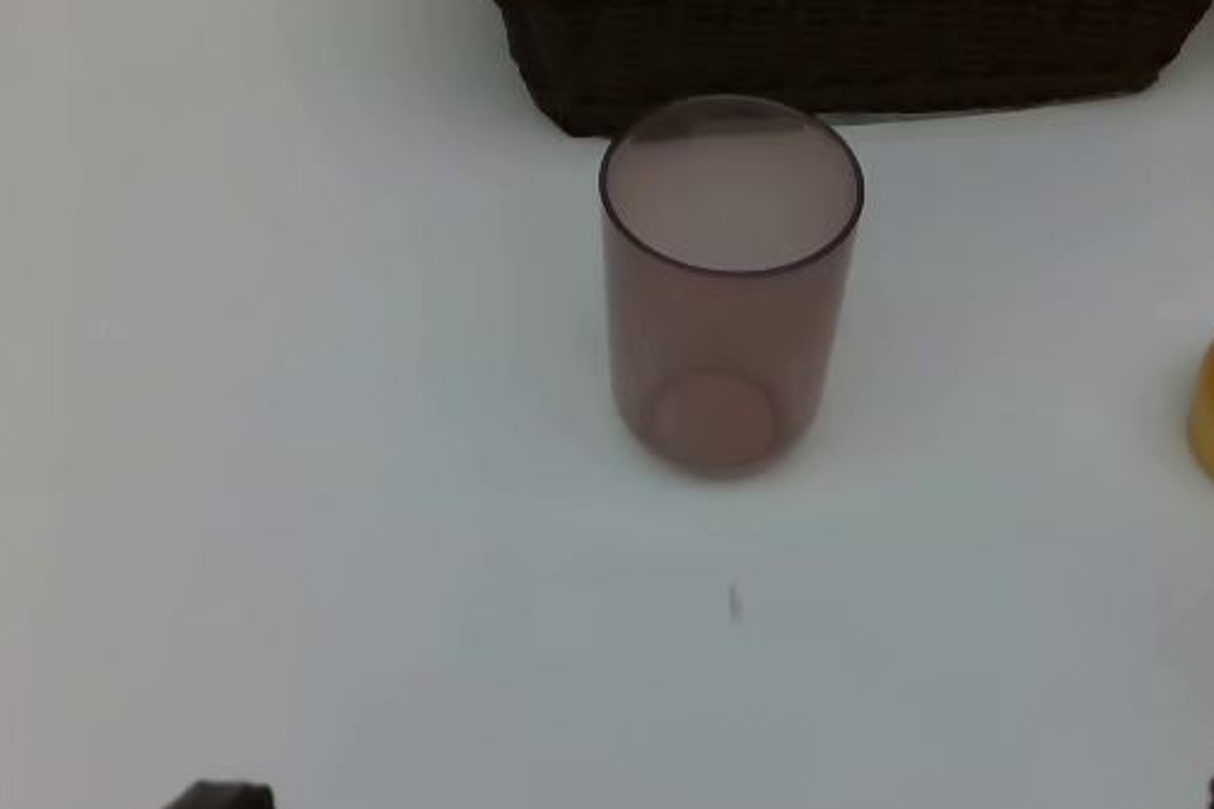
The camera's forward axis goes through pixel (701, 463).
Q1. Hey, could you tell me where the cup sits relative to the gripper camera? Give me x, y, z in inches, with the axes defined as x forward, y right, z down.
A1. (13.8, 0.3, -1.8)

